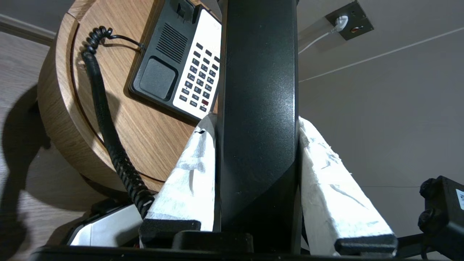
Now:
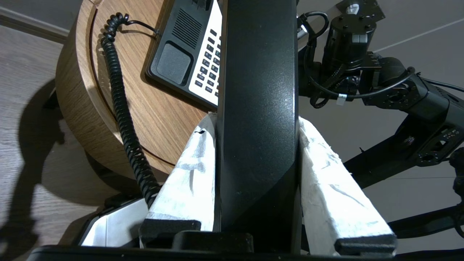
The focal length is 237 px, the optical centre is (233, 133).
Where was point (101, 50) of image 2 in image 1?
[82, 63]
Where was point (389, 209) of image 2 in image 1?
hidden
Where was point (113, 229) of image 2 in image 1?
[97, 237]
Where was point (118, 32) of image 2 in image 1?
[100, 46]
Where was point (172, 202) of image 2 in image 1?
on the gripper
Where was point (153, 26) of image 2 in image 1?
[138, 39]
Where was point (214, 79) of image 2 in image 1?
[199, 93]
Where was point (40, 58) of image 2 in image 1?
[26, 61]
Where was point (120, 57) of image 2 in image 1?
[103, 72]
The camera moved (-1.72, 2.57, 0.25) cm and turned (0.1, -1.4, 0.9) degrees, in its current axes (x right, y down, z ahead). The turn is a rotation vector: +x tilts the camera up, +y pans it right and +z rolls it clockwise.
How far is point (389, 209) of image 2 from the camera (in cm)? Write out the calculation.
Same point in image 1: hidden, so can't triangulate
Depth ≈ 81.5 cm
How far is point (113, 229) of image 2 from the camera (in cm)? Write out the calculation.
Same point in image 1: (97, 237)
Lens distortion: small
Corrected for the turn = (97, 237) rotated by (-0.1, 1.4, -0.9) degrees = (106, 238)
Disparity in y = 238 - 229 = 9 px, too small to triangulate
Depth ≈ 60.1 cm
